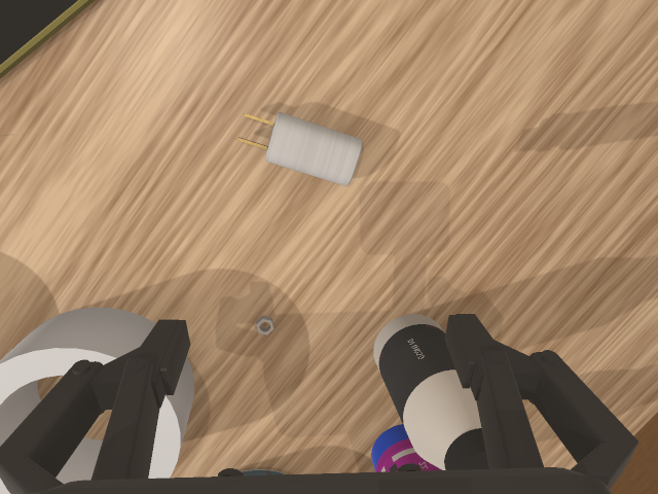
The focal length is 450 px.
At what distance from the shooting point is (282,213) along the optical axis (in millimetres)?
258

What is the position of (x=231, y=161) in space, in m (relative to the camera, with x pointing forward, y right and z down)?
(0.247, -0.053, -0.047)

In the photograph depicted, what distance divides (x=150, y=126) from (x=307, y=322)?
0.14m

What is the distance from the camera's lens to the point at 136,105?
0.764ft

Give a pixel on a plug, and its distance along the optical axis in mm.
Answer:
(311, 148), 233 mm

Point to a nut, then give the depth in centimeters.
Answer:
(266, 329), 27.4 centimeters

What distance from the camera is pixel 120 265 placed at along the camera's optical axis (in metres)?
0.25

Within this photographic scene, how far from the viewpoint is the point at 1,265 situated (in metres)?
0.25

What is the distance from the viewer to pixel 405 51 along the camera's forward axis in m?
0.24

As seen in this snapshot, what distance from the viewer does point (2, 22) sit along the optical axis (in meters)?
0.21

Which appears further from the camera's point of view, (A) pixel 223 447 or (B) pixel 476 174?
(A) pixel 223 447

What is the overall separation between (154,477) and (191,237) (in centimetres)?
13.0

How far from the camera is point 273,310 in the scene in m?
0.27

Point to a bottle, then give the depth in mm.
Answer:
(430, 393), 213 mm

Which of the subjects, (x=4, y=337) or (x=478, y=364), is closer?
(x=478, y=364)

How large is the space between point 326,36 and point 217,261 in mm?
137

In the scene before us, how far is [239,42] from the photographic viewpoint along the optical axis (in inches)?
9.10

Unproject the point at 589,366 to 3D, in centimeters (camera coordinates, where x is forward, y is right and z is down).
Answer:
(31.7, 18.3, 8.4)

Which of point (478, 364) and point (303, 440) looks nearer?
point (478, 364)

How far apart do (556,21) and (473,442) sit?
0.22 m
